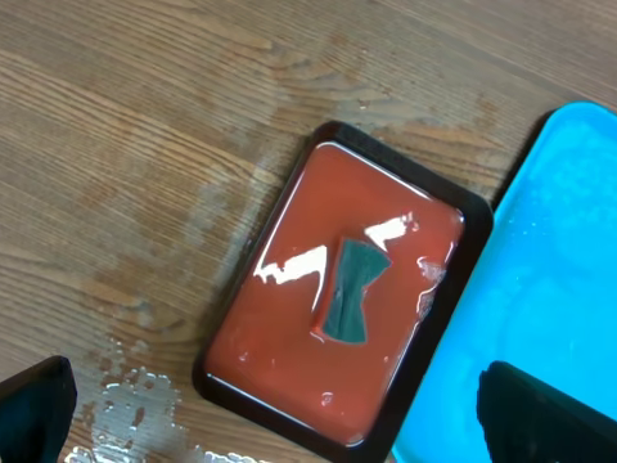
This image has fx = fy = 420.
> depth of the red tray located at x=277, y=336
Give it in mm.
389 millimetres
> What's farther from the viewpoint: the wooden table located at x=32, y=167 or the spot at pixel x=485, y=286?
the spot at pixel x=485, y=286
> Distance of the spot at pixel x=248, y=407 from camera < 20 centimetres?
no
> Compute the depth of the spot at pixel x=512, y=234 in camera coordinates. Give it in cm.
43.6 centimetres
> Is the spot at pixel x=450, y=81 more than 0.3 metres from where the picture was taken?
yes
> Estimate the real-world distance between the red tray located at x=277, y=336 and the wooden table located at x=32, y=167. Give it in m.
0.277 metres
